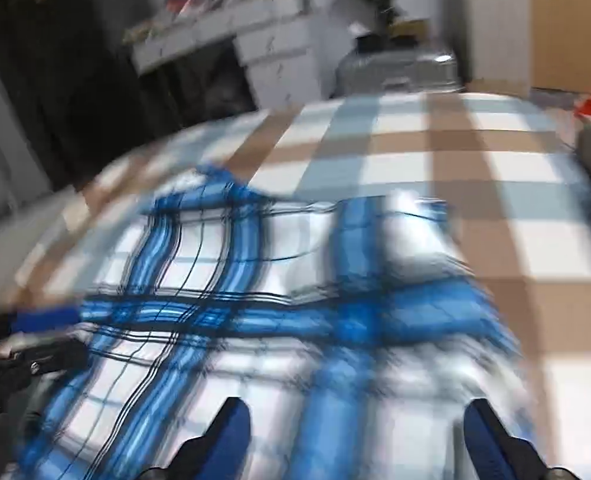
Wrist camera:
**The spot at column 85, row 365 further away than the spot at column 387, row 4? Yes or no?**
No.

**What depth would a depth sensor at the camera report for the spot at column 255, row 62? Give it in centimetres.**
151.7 cm.

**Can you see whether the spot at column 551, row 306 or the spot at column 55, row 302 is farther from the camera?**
The spot at column 55, row 302.

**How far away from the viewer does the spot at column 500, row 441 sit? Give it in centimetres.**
7.1 cm.

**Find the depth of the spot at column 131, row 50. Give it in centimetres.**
164.2 cm.

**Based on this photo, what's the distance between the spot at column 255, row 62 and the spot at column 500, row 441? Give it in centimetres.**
170.7 cm.

